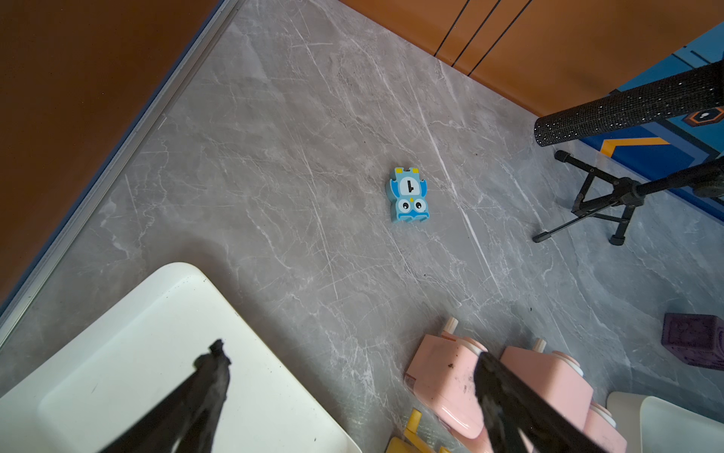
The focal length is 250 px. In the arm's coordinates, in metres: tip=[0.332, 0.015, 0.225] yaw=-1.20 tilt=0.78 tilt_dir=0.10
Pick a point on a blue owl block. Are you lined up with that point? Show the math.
Blue owl block: pixel (405, 186)
Spot straight below the gripper: (309, 322)
Error right in the image ≈ 0.119 m
Error up in the image ≈ 0.161 m
Image right, in the arm's axes = (cos(yaw), sin(yaw)) = (cos(-1.20), sin(-1.20)) = (0.362, -0.932)
Image up, in the arm's axes = (-sin(yaw), cos(yaw)) = (0.932, 0.362)
Move = error right * image right + error up * image up = 0.119 * (0.362, -0.932) + 0.161 * (0.932, 0.362) = (0.193, -0.053) m
New position = tip + move = (0.332, 0.015) + (0.193, -0.053) = (0.525, -0.038) m
Distance to move = sqrt(0.193^2 + (-0.053)^2) = 0.200 m
Lined up (within 0.02 m)? 0.200 >= 0.02, so no
